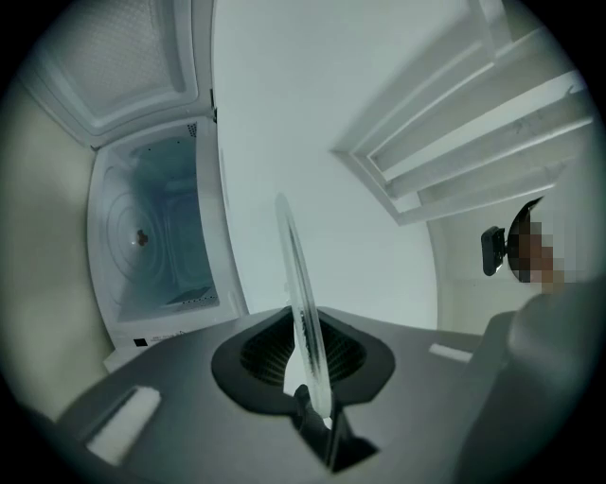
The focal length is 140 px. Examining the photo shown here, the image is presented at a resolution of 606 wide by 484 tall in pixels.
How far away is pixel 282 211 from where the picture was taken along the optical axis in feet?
1.84

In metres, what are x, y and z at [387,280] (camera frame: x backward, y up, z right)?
(-0.790, -0.254, 0.530)

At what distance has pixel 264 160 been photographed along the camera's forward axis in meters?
0.57

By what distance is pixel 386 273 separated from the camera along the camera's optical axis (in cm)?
79.3

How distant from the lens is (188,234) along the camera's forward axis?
35.3 cm

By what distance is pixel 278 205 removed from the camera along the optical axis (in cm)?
56.4

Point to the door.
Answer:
(115, 67)

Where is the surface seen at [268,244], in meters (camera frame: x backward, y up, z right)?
(-0.536, -0.019, -0.128)

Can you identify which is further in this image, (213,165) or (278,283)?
(278,283)

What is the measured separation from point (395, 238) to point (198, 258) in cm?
106.3

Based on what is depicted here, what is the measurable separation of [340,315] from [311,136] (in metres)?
0.75

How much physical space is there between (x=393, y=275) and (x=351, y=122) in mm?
910

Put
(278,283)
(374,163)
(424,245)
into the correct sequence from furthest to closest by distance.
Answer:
1. (424,245)
2. (374,163)
3. (278,283)

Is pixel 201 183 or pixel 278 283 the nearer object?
pixel 201 183

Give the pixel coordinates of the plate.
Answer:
(295,275)

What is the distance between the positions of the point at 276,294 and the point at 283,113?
2.279ft

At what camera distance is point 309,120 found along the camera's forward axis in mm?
500

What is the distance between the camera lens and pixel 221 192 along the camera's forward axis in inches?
6.27

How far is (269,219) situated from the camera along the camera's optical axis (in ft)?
1.80
